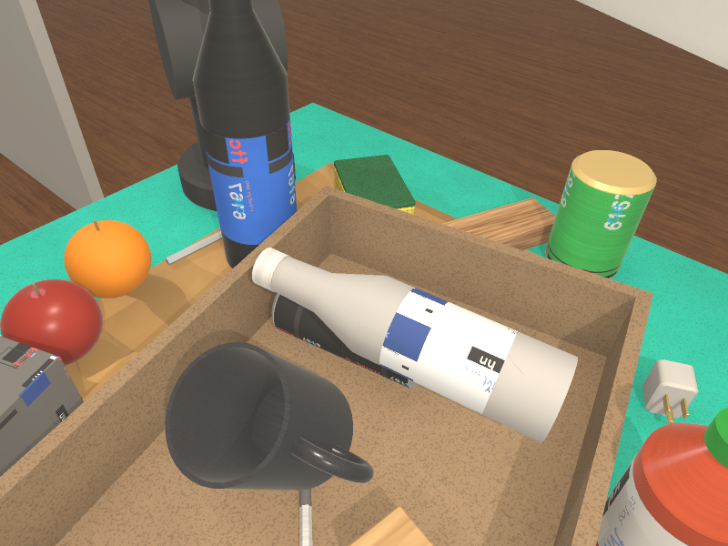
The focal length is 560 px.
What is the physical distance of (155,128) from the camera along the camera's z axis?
8.693 ft

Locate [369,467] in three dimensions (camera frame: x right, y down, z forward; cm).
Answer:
(0.3, 11.2, 32.0)

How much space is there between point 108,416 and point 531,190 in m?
2.188

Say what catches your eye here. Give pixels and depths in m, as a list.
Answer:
- bottle (431, 341): 0.355 m
- mug (247, 421): 0.393 m
- can (600, 211): 0.498 m
- charger (670, 389): 0.419 m

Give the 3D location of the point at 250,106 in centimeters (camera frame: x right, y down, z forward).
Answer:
(-8.8, -13.0, 43.4)

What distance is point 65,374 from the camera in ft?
1.267

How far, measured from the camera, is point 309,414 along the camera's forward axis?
1.039 ft

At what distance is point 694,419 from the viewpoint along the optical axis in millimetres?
438

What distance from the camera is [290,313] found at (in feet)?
1.486

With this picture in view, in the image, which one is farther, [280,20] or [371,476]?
[280,20]

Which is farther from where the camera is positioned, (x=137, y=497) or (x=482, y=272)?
(x=482, y=272)

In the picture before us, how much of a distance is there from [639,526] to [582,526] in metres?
0.036

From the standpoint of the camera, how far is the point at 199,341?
41.8cm

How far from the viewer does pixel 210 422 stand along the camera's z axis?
35.3 cm

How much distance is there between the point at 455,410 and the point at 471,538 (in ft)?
0.319

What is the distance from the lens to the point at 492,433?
0.419 m

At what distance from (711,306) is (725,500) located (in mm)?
320
